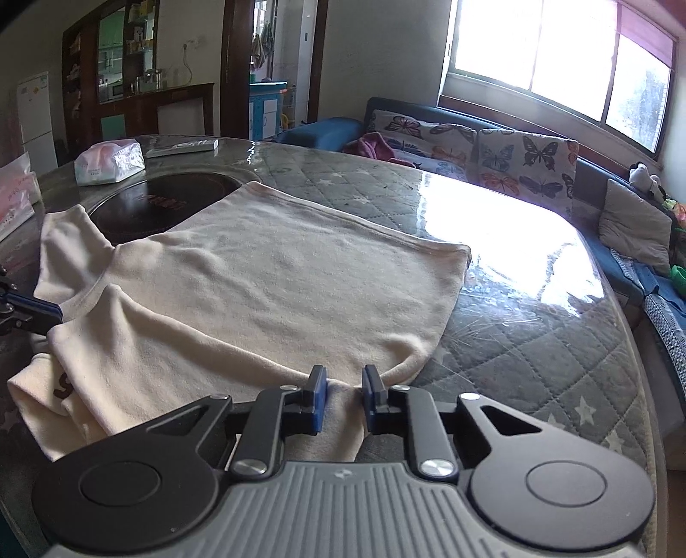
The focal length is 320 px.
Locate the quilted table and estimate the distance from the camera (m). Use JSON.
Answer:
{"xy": [536, 344], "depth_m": 0.223}

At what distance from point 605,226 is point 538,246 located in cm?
164.5

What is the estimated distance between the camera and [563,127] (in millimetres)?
1766

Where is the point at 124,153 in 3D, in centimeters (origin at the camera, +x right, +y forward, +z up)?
(-37.8, 40.6, 24.7)

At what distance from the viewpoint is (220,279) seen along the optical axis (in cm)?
23.8

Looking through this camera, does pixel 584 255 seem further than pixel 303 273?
Yes

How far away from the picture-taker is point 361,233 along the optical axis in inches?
12.37

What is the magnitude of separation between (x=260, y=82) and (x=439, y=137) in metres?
2.461

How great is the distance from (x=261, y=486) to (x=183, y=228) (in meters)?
0.307

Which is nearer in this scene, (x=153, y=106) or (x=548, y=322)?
(x=548, y=322)

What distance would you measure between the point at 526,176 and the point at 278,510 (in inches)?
72.96

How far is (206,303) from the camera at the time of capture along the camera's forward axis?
0.714 feet

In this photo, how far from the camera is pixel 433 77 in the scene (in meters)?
1.531

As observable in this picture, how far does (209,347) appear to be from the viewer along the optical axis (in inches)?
7.16

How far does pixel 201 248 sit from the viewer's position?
26.8 cm

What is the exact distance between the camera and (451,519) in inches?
1.66

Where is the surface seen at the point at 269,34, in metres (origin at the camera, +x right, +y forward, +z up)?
(-0.881, 2.720, 3.098)

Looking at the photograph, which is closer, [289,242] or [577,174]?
[289,242]
